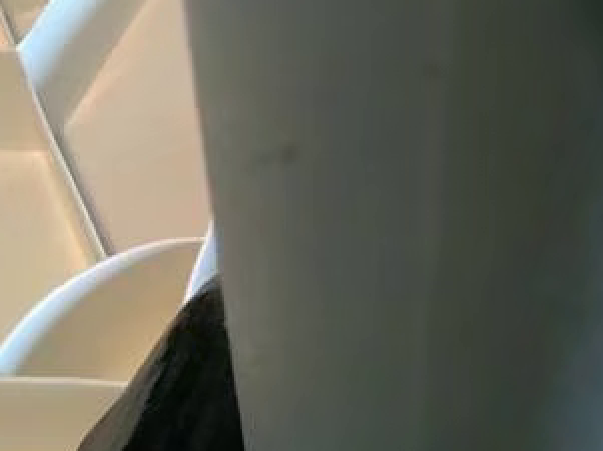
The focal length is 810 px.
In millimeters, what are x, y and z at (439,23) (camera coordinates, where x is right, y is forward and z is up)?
(8, 46, 12)

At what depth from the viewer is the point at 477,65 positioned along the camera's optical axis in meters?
0.046

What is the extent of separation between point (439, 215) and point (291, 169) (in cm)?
1.1

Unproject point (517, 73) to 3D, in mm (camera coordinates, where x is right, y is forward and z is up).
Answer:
(13, 46, 9)

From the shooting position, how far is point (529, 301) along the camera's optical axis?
0.174 ft

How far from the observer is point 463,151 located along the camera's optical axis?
4.9 cm

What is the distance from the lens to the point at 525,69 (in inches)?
1.80

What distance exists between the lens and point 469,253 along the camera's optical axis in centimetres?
5.2

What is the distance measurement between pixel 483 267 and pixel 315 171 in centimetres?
1.3

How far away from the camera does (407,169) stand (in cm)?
5.1

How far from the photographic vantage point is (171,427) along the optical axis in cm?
6.3

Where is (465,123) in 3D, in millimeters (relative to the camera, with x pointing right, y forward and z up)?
(10, 48, 6)

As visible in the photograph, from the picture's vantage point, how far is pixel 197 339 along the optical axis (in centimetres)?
6.9

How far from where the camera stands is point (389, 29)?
0.155ft
